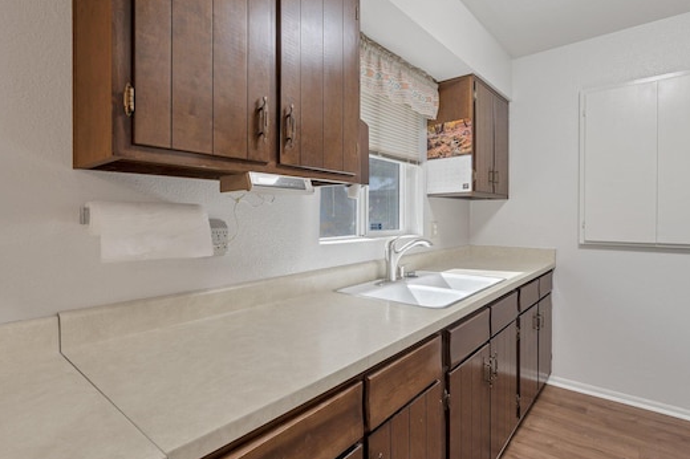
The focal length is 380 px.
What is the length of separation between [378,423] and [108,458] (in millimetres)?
663

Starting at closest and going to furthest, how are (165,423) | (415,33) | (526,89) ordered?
1. (165,423)
2. (415,33)
3. (526,89)

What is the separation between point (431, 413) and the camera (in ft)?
4.05

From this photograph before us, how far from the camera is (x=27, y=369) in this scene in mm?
851

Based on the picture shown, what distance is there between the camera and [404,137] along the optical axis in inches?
94.1

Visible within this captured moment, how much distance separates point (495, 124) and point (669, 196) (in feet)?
3.71

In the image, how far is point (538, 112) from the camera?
9.12 feet

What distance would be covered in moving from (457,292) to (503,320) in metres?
0.25

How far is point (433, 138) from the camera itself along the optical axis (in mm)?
2564

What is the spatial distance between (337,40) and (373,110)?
0.84 m

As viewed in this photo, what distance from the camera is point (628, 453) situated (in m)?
1.94

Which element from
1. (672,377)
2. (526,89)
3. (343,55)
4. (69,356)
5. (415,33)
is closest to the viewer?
(69,356)

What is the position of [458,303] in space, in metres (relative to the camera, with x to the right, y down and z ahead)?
(0.44, 0.28, 1.44)

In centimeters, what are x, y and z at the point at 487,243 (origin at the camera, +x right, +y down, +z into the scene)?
(116, 11, 304)

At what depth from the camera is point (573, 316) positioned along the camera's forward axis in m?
2.66

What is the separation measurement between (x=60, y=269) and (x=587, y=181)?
2892 mm

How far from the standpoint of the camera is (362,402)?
3.11ft

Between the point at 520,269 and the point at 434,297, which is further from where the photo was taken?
the point at 520,269

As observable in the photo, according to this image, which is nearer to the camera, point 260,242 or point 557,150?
point 260,242

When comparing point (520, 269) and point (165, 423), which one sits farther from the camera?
point (520, 269)

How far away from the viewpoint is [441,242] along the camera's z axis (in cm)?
274

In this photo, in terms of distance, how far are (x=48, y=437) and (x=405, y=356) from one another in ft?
2.70

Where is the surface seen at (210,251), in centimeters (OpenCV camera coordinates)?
(-41, 7, 114)
